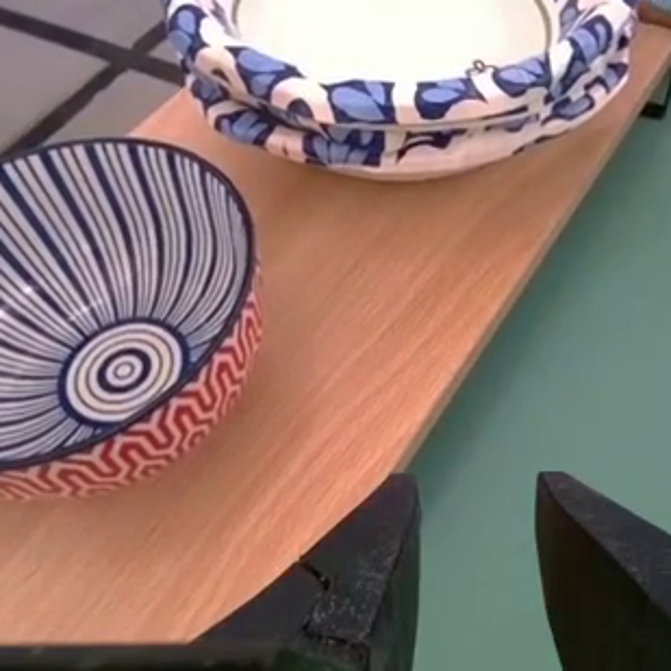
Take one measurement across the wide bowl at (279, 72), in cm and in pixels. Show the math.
Actual size ≈ 14.6 cm
Edge pixels: (179, 57), (600, 57)
Size in pixels = 600 - 179 = 421 px
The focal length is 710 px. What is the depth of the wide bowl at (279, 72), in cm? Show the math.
Distance from the camera = focal length * actual size / size in pixels = 710 * 14.6 / 421 = 24.6 cm
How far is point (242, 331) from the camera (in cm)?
19.9
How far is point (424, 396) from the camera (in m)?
0.24
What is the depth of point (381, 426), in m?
0.24
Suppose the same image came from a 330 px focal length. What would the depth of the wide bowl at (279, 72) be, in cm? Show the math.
Distance from the camera = focal length * actual size / size in pixels = 330 * 14.6 / 421 = 11.4 cm
